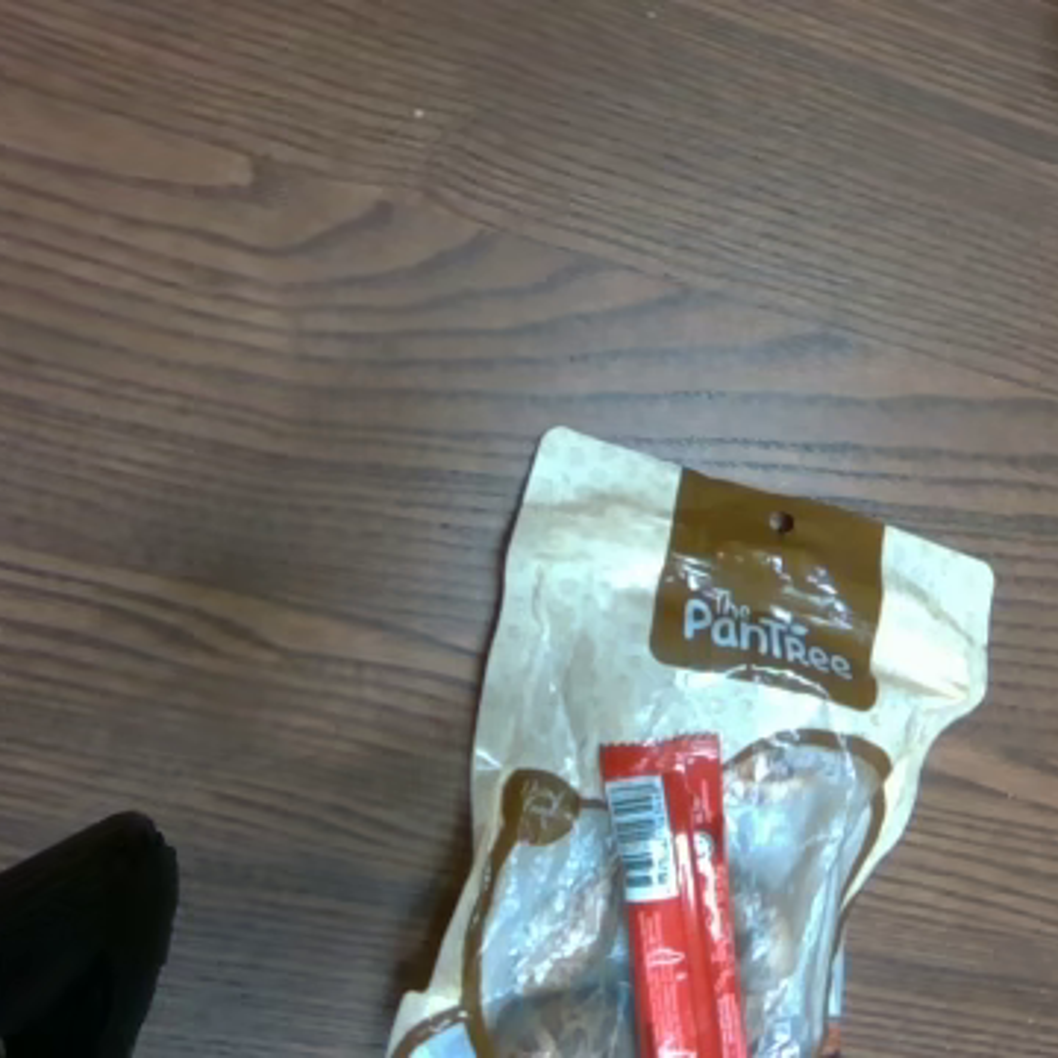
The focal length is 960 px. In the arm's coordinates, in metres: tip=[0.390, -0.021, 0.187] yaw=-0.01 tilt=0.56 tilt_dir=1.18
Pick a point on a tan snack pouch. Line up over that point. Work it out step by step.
Tan snack pouch: at (727, 612)
Where the gripper would land: (517, 690)
Offset right in the image ≈ 0.059 m
Offset up in the image ≈ 0.023 m
Image right, in the arm's axes = (cos(yaw), sin(yaw)) = (cos(-0.01), sin(-0.01)) = (1.000, -0.010)
Image up, in the arm's axes = (-sin(yaw), cos(yaw)) = (0.010, 1.000)
Move = offset right * image right + offset up * image up = 0.059 * (1.000, -0.010) + 0.023 * (0.010, 1.000) = (0.059, 0.022) m
Goal = tip + move = (0.390, -0.021) + (0.059, 0.022) = (0.449, 0.001) m
Distance to move = sqrt(0.059^2 + 0.022^2) = 0.063 m
Lined up before the move (within 0.02 m)? 0.063 >= 0.02, so no
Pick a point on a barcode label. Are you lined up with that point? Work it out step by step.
Barcode label: at (636, 794)
Where the gripper would land: (517, 690)
Offset right in the image ≈ 0.031 m
Offset up in the image ≈ -0.028 m
Image right, in the arm's axes = (cos(yaw), sin(yaw)) = (cos(-0.01), sin(-0.01)) = (1.000, -0.010)
Image up, in the arm's axes = (-sin(yaw), cos(yaw)) = (0.010, 1.000)
Move = offset right * image right + offset up * image up = 0.031 * (1.000, -0.010) + (-0.028) * (0.010, 1.000) = (0.031, -0.028) m
Goal = tip + move = (0.390, -0.021) + (0.031, -0.028) = (0.421, -0.049) m
Distance to move = sqrt(0.031^2 + (-0.028)^2) = 0.042 m
Lined up (within 0.02 m)? 0.042 >= 0.02, so no
